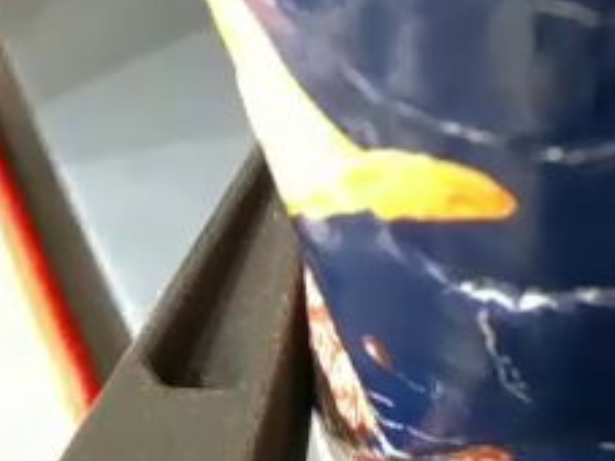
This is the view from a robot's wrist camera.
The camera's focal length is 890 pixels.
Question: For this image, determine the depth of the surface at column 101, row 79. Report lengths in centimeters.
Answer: ~20.0 centimeters

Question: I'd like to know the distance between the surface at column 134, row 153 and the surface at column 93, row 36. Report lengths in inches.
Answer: ~1.4 inches

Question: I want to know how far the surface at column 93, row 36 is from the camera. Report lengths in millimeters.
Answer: ~207 millimeters

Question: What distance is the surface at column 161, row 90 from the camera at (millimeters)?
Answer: ~195 millimeters

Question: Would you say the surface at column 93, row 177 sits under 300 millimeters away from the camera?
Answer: yep

